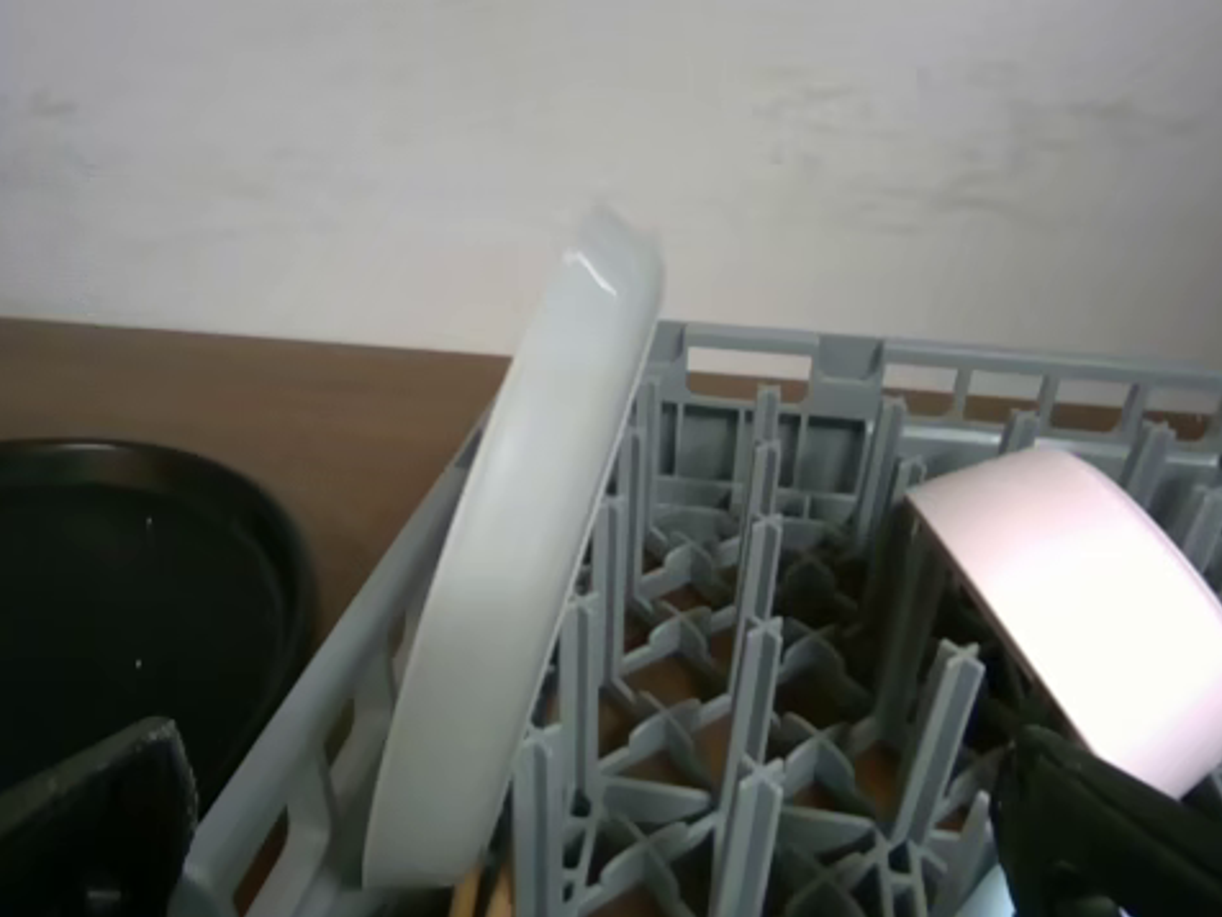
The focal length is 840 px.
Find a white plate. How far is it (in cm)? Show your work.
Pixel: (517, 538)
Edges: (446, 536), (571, 576)
Apparent size = √((571 − 446)² + (576 − 536)²) = 131 px
Physical size ≈ 2.2 cm
Distance = focal length × physical size ÷ apparent size = 840 × 2.2 ÷ 131 = 14.1 cm
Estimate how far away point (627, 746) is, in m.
0.294
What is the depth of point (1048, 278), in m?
0.562
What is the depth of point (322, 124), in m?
0.599
